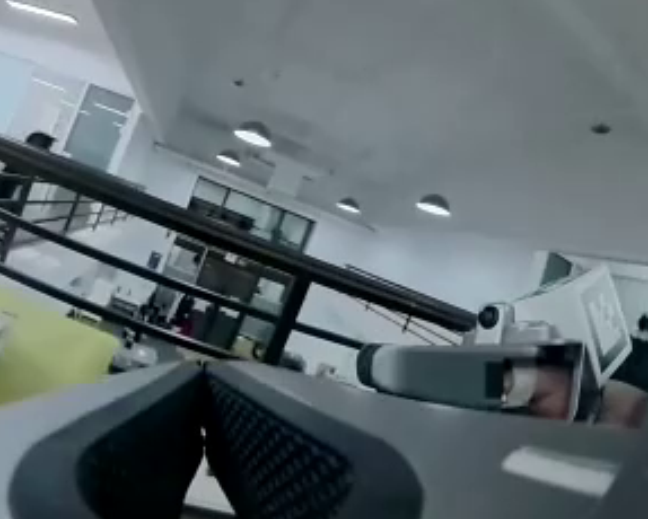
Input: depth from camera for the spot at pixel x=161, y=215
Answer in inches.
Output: 36.3 inches.
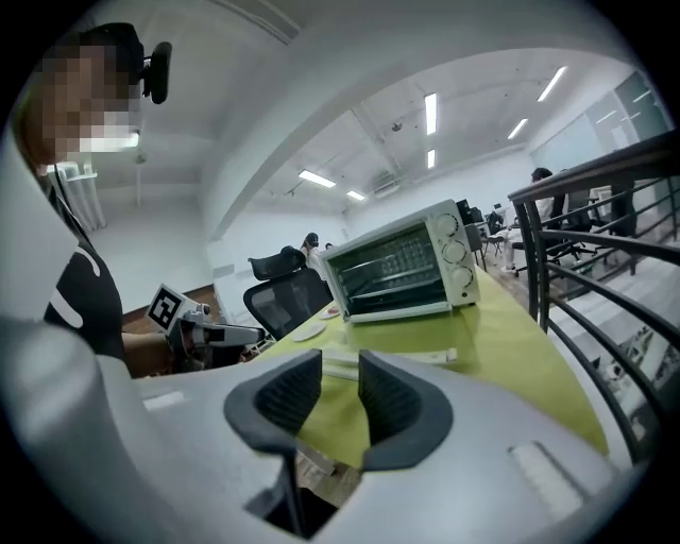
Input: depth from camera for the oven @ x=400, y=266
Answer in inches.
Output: 18.1 inches.
